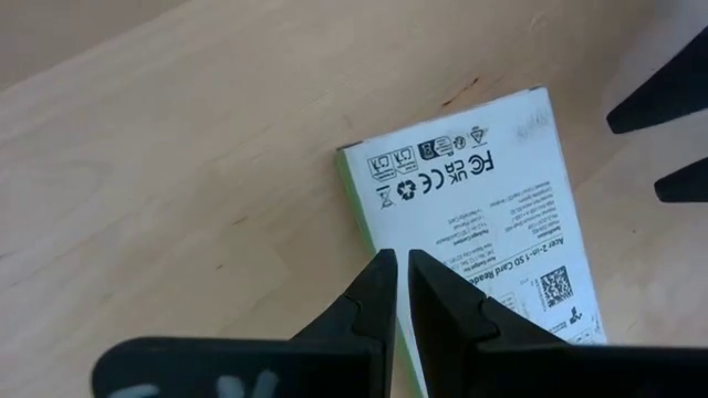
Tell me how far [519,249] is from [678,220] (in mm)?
120

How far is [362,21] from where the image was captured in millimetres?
137

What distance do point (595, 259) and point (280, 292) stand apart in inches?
5.92

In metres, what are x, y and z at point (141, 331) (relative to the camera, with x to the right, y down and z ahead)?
(-0.068, 0.040, 0.112)

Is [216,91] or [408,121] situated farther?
[408,121]

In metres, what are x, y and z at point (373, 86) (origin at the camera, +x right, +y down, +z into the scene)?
(0.006, -0.045, 0.138)

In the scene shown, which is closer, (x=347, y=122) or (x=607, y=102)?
(x=347, y=122)

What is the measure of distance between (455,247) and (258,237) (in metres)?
0.072

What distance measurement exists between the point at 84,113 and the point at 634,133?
238mm

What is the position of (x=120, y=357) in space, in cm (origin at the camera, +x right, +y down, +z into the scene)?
(-2.4, 1.5, 3.6)

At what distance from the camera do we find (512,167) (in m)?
0.143

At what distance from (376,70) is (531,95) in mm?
64

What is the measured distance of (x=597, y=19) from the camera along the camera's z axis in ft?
0.574

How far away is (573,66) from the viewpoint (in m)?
0.170

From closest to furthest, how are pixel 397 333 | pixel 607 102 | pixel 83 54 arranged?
pixel 83 54 < pixel 397 333 < pixel 607 102

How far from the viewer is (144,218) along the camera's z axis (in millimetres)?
113

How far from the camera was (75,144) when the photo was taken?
107mm

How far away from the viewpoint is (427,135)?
0.131 meters

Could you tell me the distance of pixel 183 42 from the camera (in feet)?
0.384

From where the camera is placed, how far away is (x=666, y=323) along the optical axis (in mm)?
188

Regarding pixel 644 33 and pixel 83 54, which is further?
pixel 644 33

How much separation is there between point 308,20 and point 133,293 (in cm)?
11.0

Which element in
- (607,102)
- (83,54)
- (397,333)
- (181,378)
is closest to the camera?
(181,378)
